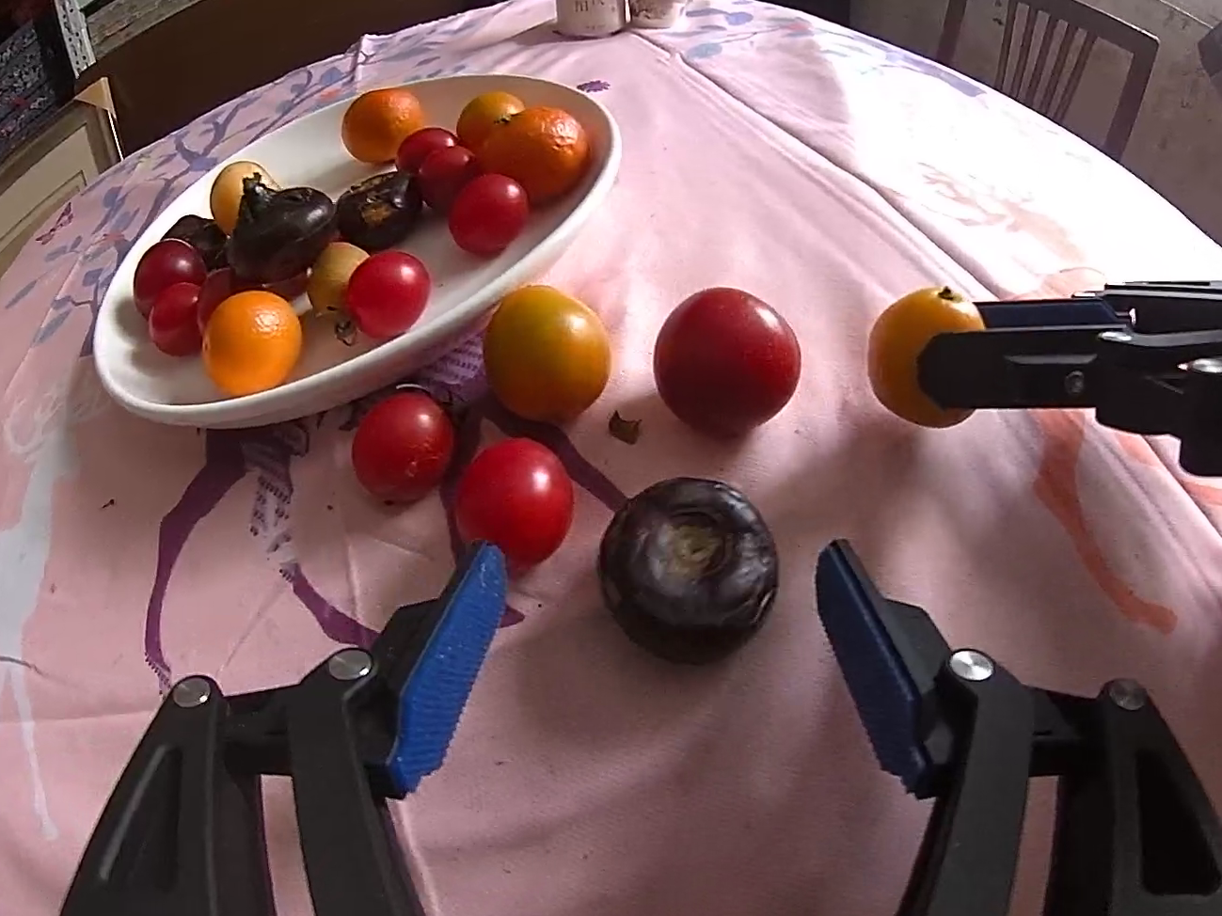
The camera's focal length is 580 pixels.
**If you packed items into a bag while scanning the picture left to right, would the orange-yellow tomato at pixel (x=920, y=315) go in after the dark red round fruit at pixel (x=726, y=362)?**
yes

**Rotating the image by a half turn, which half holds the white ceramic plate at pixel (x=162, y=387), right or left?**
right

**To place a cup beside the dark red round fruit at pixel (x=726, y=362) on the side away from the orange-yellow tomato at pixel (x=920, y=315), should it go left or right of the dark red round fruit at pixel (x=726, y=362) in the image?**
left

